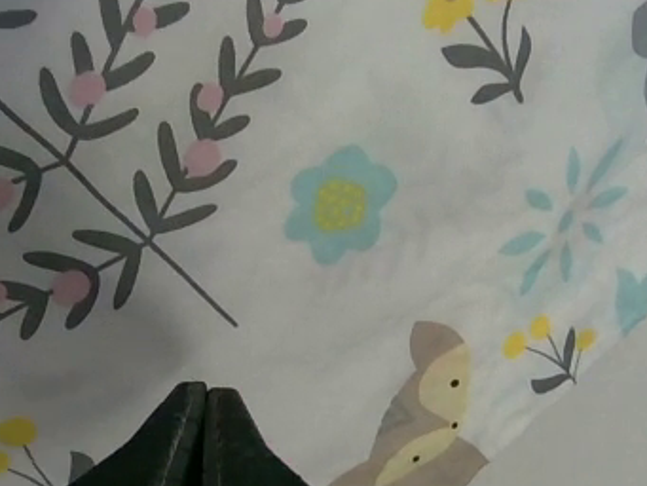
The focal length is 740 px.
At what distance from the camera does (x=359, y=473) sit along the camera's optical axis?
0.197 meters

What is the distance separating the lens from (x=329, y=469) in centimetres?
19.1

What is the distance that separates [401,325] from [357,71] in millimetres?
64

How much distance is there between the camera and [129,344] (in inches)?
5.85

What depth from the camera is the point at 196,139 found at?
140 millimetres

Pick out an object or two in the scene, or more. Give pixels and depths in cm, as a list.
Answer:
- placemat [357, 78]: 15.3 cm

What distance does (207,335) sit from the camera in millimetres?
157

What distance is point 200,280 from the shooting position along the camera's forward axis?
151 millimetres

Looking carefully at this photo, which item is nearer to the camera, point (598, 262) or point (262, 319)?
point (262, 319)

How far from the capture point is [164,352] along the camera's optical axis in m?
0.153

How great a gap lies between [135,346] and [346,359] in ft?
0.177

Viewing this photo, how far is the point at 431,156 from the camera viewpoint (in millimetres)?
169

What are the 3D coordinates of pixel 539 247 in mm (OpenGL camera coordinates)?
(55, -2, -198)

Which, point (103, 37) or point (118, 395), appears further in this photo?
point (118, 395)

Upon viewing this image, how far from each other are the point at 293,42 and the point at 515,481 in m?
0.159

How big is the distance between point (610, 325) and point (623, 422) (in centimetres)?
4.6

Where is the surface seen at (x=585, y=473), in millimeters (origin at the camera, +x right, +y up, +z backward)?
(87, -77, -252)

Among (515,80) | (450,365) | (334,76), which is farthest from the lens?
(450,365)
